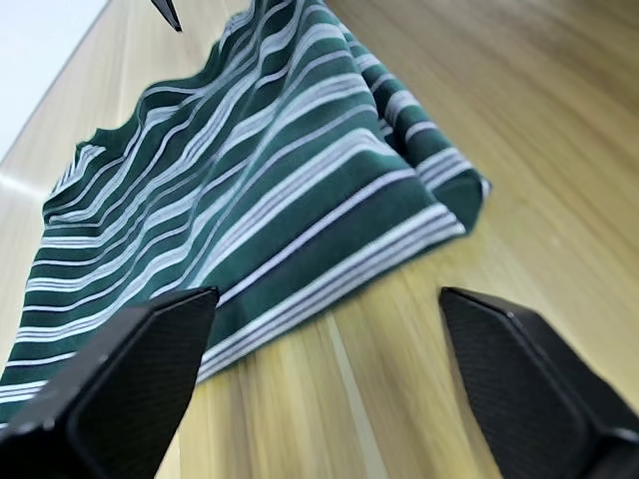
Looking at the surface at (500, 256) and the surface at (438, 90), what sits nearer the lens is the surface at (500, 256).
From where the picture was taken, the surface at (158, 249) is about 17.0 cm away.
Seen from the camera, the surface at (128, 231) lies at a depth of 20.5 cm.
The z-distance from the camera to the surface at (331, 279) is 10.5 cm.
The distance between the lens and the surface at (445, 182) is 9.7 cm.
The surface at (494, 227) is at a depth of 9.1 cm.
